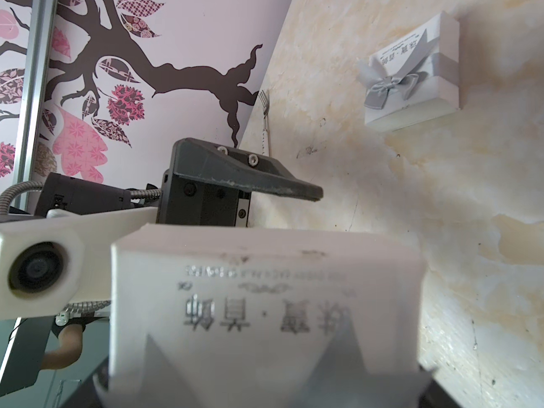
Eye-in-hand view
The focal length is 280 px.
i need the depth for point x=417, y=206
Reply in plain English. -> Point x=417, y=206 lies at roughly 257 mm from the camera.
i need the depth for point x=56, y=221
Reply in plain English. -> Point x=56, y=221 lies at roughly 124 mm from the camera.
i need the depth for point x=475, y=150
Reply in plain English. -> Point x=475, y=150 lies at roughly 223 mm from the camera.
i need the depth for point x=154, y=362
Reply in plain English. -> Point x=154, y=362 lies at roughly 64 mm from the camera.
i need the depth for point x=170, y=139
Reply in plain English. -> Point x=170, y=139 lies at roughly 671 mm from the camera.
i need the depth for point x=540, y=186
Reply in plain English. -> Point x=540, y=186 lies at roughly 188 mm from the camera.
